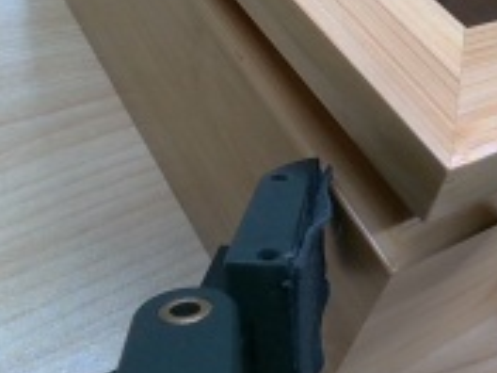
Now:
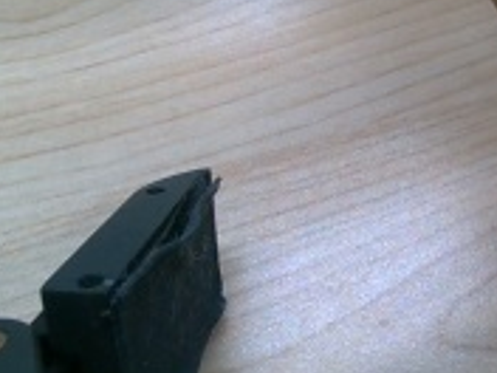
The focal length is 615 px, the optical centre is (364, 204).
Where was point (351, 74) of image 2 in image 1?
[49, 292]
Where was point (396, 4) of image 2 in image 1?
[96, 220]
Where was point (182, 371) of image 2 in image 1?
on the gripper
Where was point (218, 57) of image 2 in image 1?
out of view
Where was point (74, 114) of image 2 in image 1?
out of view
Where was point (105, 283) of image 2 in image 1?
on the gripper
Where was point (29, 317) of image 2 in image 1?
on the gripper
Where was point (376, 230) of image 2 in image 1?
out of view
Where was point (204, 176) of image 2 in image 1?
on the gripper
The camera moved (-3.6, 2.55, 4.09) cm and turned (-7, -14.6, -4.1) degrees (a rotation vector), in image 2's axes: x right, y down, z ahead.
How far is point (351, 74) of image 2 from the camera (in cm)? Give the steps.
Match in image 1: (49, 292)
Lens distortion: small
Without the rotation = (49, 292) rotated by (7, 14.6, 4.1) degrees = (227, 196)
Shift in x = 227 - 351 = -124 px
Pixels from centre = 227 - 364 = -137 px
Depth = (focal length * move right - pixels from centre * move ahead) / shift = (615 * (-3.6) - (-137) * 4.09) / (-124) = (-2214 - (-560.33)) / (-124) = -1653.67 / (-124) = 13.3 cm
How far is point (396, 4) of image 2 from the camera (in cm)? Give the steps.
Match in image 1: (96, 220)
Lens distortion: small
Without the rotation = (96, 220) rotated by (7, 14.6, 4.1) degrees = (268, 133)
Shift in y = 133 - 4 = 129 px
Pixels from centre = 133 - 204 = -71 px
Depth = (focal length * move down - pixels from centre * move ahead) / shift = (615 * 2.55 - (-71) * 4.09) / 129 = (1568.25 - (-290.39)) / 129 = 1858.64 / 129 = 14.4 cm
